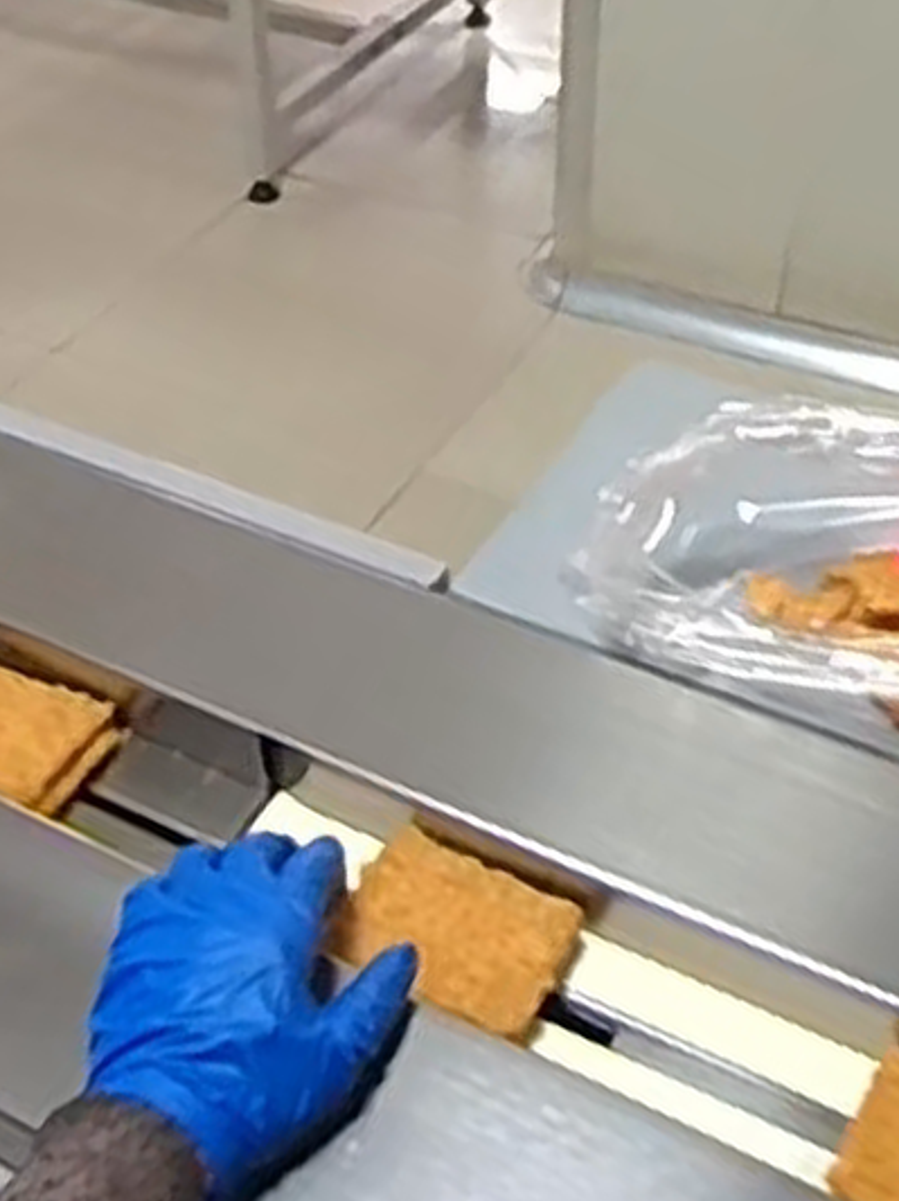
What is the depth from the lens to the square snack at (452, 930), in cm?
67.8
